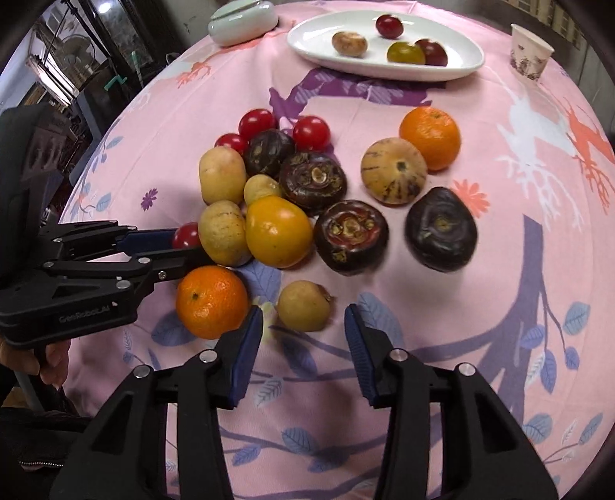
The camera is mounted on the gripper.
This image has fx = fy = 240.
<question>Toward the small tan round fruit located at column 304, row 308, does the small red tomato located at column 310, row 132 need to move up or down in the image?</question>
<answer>Down</answer>
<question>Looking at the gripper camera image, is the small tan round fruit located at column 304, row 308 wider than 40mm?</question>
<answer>No</answer>
